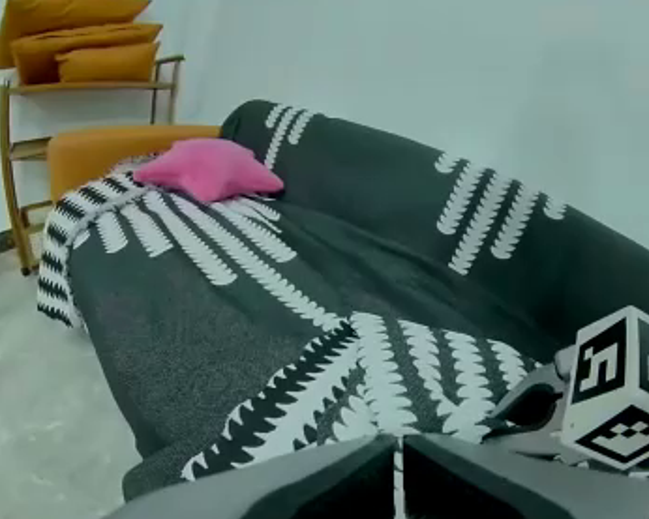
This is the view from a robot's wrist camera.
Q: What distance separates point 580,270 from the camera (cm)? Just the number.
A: 41.7
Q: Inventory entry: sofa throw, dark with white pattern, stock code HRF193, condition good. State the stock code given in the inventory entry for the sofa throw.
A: HRF193
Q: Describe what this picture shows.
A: A sofa draped in a dark throw with white patterns has a pink star-shaped cushion on it, with orange cushions piled on a wooden rack behind and parts of a gripper with a black-and-white marker cube in the foreground.
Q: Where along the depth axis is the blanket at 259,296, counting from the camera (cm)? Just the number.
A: 42.8
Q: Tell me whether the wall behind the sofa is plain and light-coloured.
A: Yes, it is.
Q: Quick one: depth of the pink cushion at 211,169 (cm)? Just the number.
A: 69.0
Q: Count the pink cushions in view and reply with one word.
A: One
